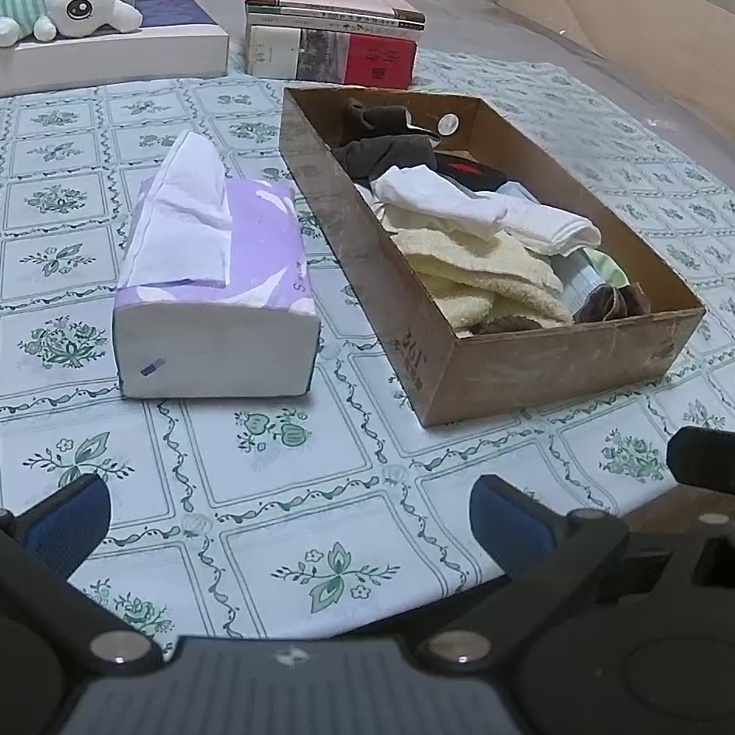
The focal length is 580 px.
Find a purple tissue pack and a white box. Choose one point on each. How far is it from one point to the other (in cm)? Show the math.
Purple tissue pack: at (248, 336), depth ≈ 27.4 cm
White box: at (179, 42), depth ≈ 62.0 cm
Gap in the image plane ≈ 37.1 cm
Depth gap = 62.0 − 27.4 = 34.6 cm
Distance = √(gap in the image plane² + depth gap²) = √(37.1² + 34.6²) = 50.7 cm
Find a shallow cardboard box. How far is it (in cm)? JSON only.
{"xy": [476, 375], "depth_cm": 28.7}
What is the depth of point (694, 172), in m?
0.751
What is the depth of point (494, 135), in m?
0.533
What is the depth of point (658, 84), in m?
1.139
